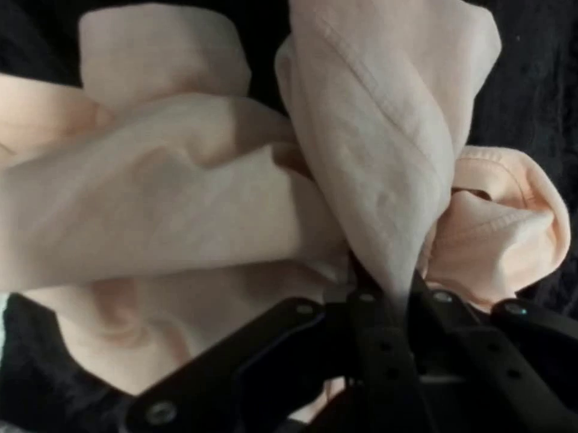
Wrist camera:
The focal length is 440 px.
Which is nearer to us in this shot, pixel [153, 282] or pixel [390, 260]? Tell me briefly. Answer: Of pixel [153, 282] and pixel [390, 260], nearest the camera position is pixel [390, 260].
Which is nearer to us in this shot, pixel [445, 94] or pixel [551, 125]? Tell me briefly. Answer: Of pixel [445, 94] and pixel [551, 125], nearest the camera position is pixel [445, 94].
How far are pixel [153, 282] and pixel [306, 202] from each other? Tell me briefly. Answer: A straight line from pixel [153, 282] to pixel [306, 202] would be 2.6 inches long.
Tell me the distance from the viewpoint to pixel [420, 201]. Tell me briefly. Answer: The depth of pixel [420, 201] is 5.3 inches.
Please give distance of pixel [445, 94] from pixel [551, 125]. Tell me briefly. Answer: The segment joining pixel [445, 94] and pixel [551, 125] has a length of 5.4 inches.
